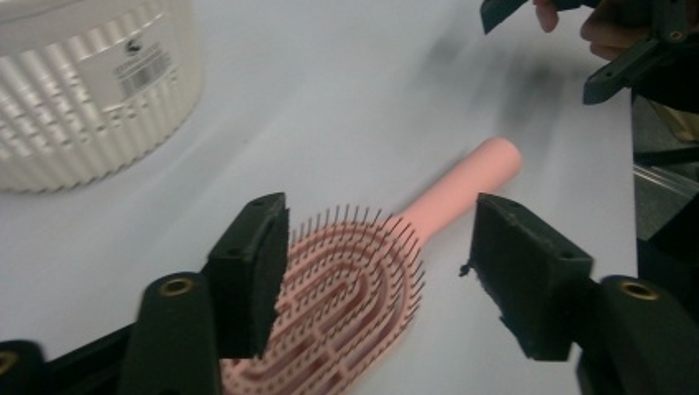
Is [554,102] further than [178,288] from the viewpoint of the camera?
Yes

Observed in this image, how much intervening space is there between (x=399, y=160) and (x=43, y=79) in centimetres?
18.6

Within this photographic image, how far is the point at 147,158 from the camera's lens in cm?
21.0

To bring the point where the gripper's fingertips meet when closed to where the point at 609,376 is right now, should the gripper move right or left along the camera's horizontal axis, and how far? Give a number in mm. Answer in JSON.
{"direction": "right", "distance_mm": 34}

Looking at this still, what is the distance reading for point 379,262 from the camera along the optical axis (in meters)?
0.178

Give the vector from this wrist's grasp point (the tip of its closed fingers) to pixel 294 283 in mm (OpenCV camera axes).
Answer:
(-36, 34, 58)

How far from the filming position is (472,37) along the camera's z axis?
1.137 ft

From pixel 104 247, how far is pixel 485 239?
0.179 m

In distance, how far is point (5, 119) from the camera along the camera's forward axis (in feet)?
0.472

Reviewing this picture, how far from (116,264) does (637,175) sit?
152.4 cm

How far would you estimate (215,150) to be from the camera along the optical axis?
22.1 centimetres

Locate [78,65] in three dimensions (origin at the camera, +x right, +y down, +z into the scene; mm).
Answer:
(-111, -54, 145)

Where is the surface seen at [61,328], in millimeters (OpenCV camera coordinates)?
(-126, 57, 155)

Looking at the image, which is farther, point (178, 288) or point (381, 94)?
point (381, 94)

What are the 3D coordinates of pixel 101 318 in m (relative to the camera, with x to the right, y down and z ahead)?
(-0.112, 0.054, 0.160)

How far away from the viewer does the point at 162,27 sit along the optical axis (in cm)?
17.1

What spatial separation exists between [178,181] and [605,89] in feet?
0.821

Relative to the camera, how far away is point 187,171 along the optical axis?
0.209m

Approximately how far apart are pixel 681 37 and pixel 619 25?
0.050m

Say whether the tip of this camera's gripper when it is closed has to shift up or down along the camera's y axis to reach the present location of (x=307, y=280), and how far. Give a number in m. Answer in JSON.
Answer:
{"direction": "down", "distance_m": 0.033}

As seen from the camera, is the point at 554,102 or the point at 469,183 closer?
the point at 469,183

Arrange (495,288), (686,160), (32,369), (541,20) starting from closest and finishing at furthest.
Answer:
(32,369), (495,288), (541,20), (686,160)

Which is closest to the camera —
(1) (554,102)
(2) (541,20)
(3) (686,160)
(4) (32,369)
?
(4) (32,369)

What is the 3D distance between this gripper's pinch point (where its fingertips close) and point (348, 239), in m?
0.073

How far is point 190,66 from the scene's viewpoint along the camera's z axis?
210mm

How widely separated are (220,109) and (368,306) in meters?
0.164

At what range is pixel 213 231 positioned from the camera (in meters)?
0.192
